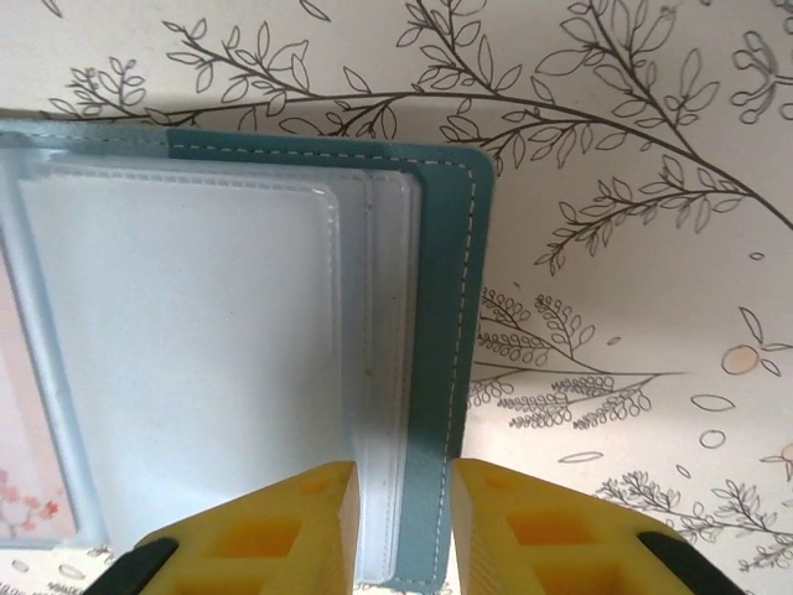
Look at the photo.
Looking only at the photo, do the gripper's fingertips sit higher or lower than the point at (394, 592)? higher
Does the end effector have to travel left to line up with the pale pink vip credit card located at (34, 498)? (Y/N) Y
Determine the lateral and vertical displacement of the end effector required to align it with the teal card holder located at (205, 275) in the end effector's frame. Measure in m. left: 0.038 m and up: 0.036 m
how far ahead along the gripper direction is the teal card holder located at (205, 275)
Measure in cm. around 1.6 cm
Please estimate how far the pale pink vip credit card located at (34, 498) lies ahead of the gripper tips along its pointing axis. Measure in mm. around 12 mm
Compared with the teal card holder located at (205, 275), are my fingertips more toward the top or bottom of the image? bottom
